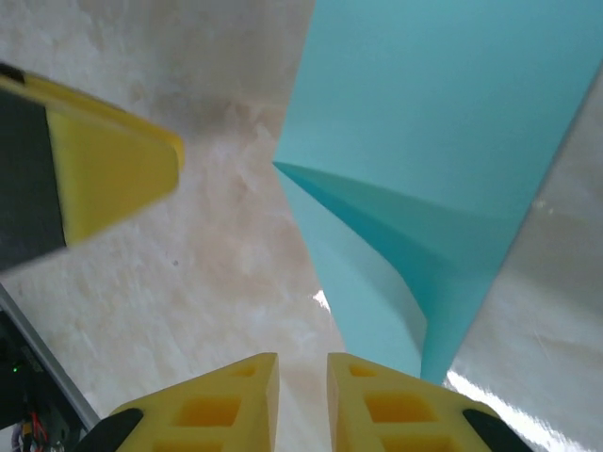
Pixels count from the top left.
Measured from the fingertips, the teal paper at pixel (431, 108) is 9.8cm away.
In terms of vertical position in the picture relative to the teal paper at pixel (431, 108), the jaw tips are further down.
